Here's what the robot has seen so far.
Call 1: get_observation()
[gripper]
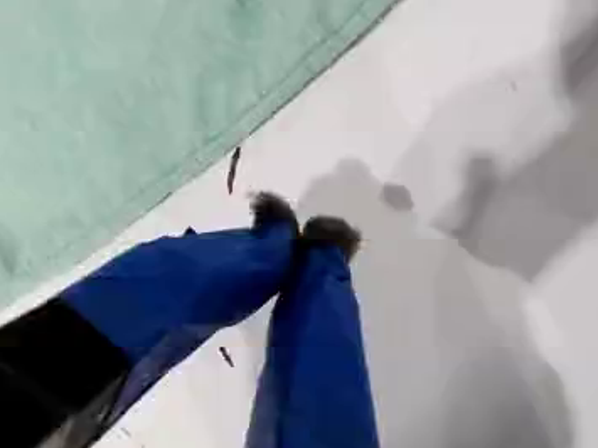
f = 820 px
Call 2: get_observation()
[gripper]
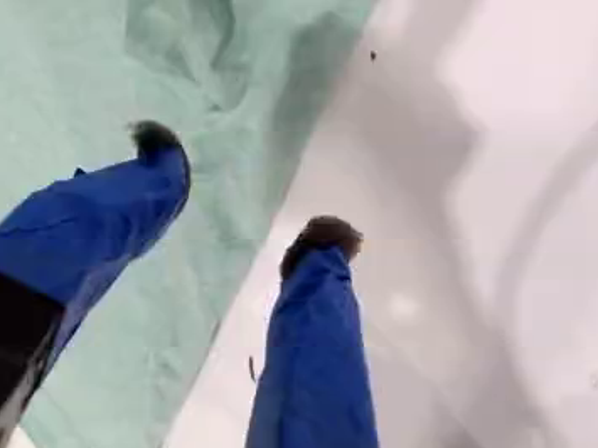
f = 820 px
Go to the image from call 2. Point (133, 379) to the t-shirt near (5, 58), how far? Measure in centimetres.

14.3 centimetres

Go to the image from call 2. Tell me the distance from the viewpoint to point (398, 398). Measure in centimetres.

30.8 centimetres

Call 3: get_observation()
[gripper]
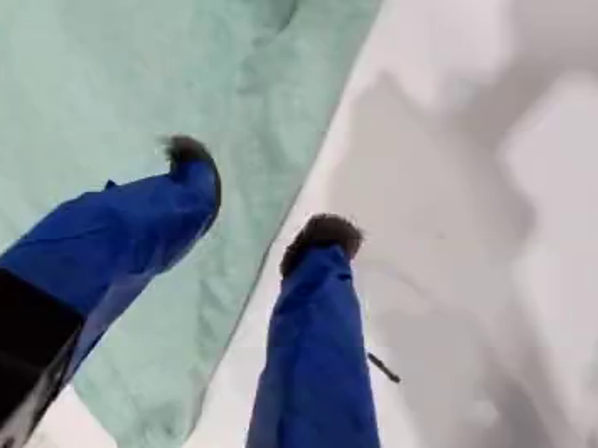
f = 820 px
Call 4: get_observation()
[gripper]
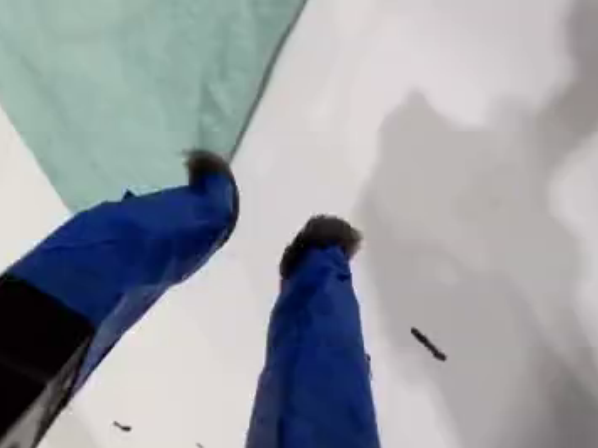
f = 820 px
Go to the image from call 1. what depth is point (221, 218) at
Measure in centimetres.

19.9 centimetres

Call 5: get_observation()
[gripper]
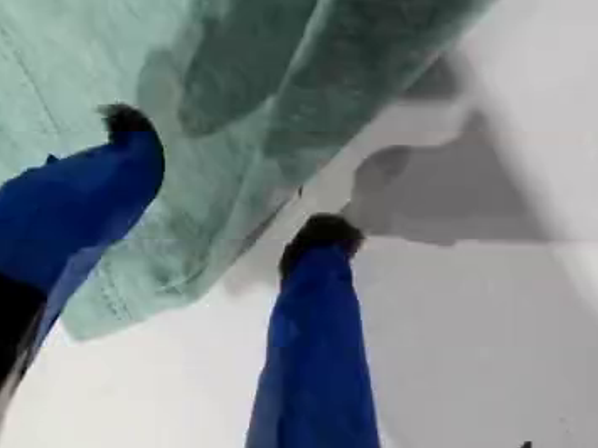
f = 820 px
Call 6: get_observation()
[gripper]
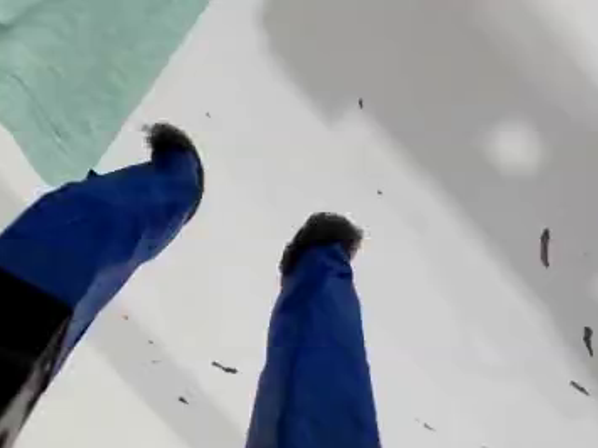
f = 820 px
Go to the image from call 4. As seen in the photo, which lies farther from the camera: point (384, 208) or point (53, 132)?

point (53, 132)

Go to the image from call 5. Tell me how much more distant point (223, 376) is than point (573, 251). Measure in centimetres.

4.9 centimetres

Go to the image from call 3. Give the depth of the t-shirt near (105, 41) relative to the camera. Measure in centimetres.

34.5 centimetres

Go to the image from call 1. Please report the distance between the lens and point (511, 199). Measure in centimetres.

15.9 centimetres

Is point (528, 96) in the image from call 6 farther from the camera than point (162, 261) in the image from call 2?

nope

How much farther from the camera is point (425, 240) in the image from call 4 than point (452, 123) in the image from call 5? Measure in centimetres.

14.8 centimetres

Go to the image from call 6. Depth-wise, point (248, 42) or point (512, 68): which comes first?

point (512, 68)

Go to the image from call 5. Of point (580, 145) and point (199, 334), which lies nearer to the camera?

point (580, 145)

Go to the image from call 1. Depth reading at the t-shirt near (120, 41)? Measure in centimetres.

21.4 centimetres

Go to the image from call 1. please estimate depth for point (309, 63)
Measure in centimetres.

18.3 centimetres

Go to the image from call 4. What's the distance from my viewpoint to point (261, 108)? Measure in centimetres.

31.0 centimetres

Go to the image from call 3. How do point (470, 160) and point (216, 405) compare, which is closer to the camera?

point (470, 160)

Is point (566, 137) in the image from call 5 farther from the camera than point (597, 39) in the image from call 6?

nope

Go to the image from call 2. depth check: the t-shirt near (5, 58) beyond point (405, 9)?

yep

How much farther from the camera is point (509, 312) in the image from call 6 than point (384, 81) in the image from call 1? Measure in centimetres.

5.8 centimetres

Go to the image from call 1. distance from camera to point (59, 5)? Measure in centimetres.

22.5 centimetres

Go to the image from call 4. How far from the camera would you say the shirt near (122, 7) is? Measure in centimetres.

33.8 centimetres

